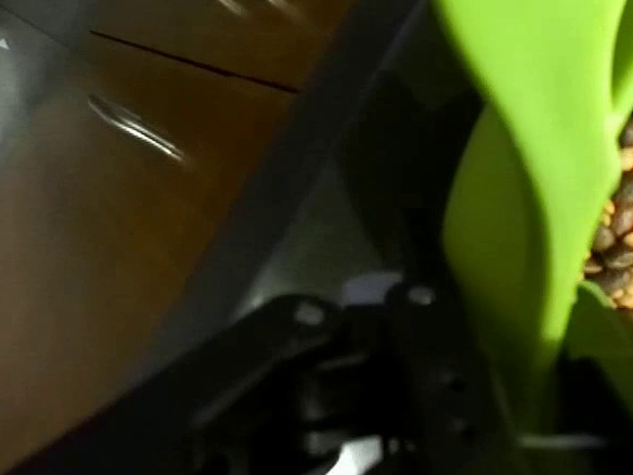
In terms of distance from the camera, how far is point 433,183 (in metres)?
0.21

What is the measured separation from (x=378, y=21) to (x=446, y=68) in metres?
0.02

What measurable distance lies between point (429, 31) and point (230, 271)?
8.2 cm

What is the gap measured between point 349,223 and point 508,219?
0.09 meters

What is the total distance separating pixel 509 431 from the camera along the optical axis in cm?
9.2

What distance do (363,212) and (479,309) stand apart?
79 mm

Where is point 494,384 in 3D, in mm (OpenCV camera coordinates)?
(22, 18, 99)

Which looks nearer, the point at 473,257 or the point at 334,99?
the point at 473,257

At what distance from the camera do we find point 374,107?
0.666ft

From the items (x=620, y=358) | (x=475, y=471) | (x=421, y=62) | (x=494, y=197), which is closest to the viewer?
(x=475, y=471)

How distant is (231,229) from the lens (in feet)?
0.74

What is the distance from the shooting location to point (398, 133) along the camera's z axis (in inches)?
8.14

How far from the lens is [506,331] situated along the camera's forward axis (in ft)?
0.41

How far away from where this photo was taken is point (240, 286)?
0.21 metres

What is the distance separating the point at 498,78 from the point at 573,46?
0.01 metres

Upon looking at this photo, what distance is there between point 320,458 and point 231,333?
0.03 metres

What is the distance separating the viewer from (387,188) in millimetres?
210

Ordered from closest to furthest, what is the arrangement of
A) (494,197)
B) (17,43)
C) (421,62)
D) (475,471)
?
(475,471) < (494,197) < (421,62) < (17,43)

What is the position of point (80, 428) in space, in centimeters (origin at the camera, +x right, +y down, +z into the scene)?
(-2.8, 2.3, 9.6)

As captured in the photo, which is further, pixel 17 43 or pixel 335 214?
pixel 17 43

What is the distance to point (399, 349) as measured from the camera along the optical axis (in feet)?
0.36

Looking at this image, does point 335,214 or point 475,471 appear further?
point 335,214

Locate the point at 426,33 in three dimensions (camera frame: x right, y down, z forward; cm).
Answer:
(2.8, -5.3, 20.3)
